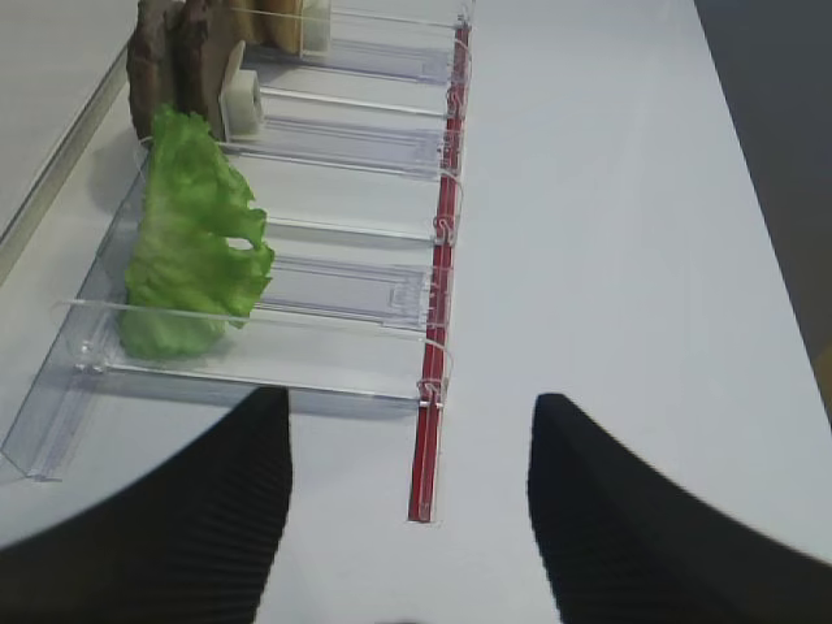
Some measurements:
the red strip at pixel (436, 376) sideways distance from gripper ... 1.0 centimetres right
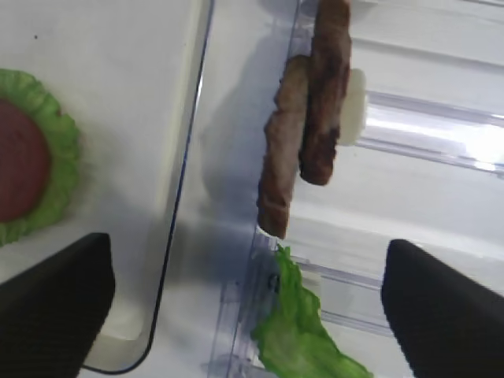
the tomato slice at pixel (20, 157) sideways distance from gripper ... 14.4 centimetres left
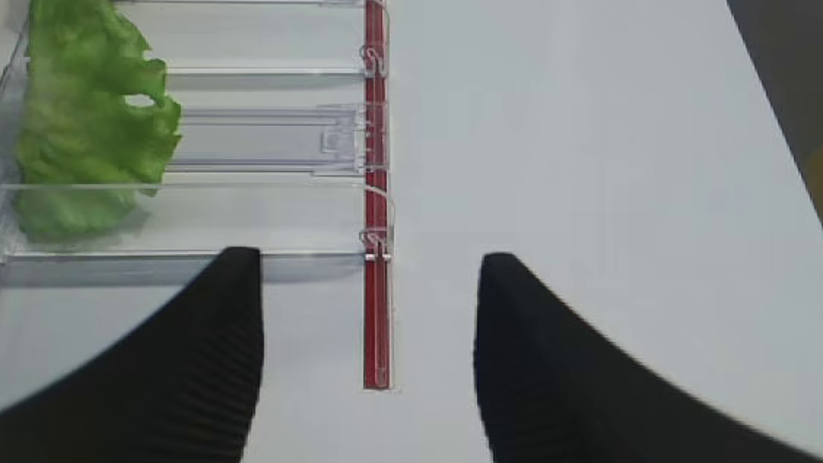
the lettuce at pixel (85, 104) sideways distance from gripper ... 11.5 centimetres left
